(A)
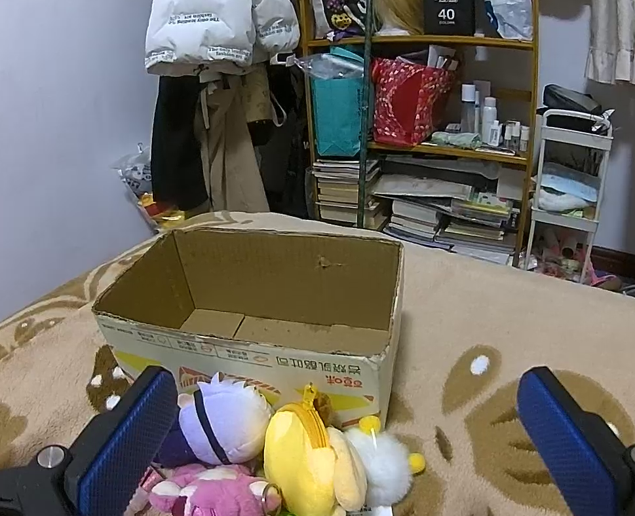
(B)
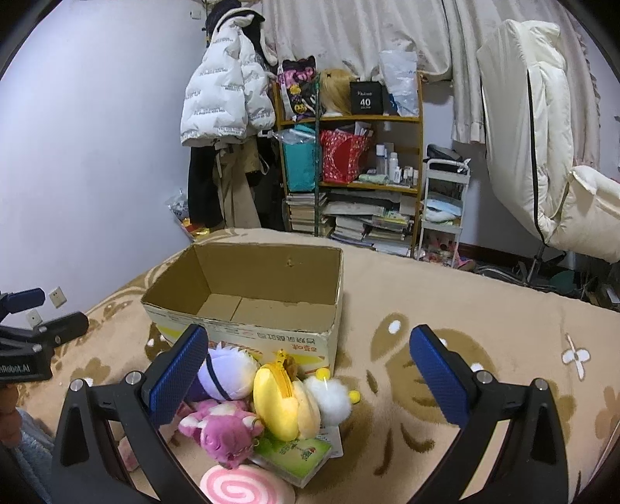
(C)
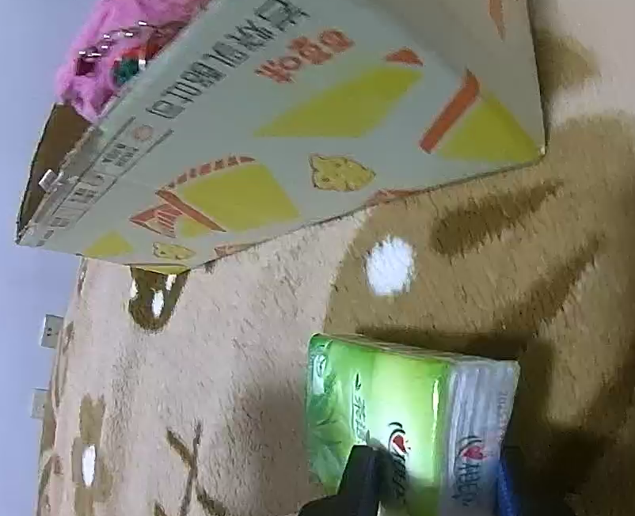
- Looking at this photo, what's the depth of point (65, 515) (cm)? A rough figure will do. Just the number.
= 41
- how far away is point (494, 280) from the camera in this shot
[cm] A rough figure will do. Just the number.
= 15
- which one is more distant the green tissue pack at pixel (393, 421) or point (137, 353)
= point (137, 353)
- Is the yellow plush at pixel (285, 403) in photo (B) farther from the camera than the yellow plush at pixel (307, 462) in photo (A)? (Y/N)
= N
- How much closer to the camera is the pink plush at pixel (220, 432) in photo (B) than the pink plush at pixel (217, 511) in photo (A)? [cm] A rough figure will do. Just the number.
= 4
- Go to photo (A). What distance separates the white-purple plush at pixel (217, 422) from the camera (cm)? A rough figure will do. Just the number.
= 25
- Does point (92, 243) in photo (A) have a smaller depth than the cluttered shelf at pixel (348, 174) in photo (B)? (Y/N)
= N
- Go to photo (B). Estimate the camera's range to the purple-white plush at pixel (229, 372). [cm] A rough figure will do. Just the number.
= 22
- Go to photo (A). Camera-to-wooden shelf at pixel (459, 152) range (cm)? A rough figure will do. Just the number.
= 105
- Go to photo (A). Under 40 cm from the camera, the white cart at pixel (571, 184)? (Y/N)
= N
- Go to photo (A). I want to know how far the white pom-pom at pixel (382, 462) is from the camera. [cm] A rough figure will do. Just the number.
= 24
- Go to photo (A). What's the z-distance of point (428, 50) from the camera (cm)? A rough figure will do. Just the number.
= 99
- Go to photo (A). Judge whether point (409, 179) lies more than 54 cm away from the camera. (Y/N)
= Y
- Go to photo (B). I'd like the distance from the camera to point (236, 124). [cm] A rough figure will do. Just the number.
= 85
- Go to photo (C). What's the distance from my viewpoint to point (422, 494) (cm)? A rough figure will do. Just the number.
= 10
